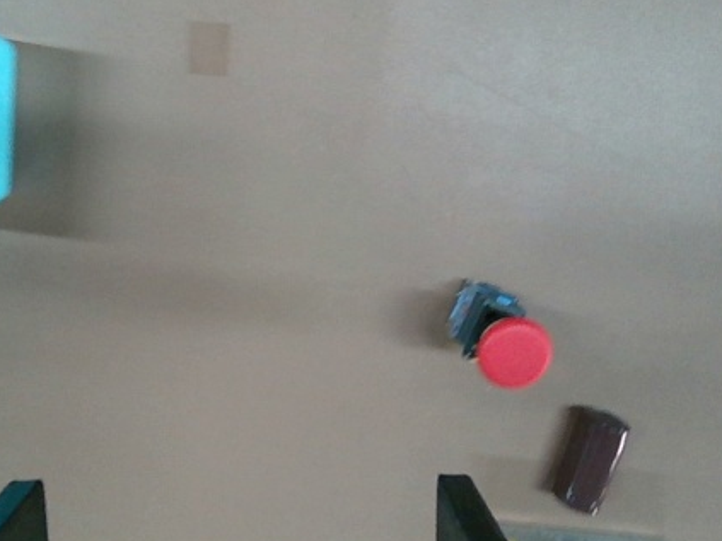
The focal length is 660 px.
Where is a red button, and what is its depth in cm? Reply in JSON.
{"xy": [514, 354], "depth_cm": 34.0}
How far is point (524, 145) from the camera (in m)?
0.391
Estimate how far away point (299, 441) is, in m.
0.434
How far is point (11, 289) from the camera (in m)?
0.412
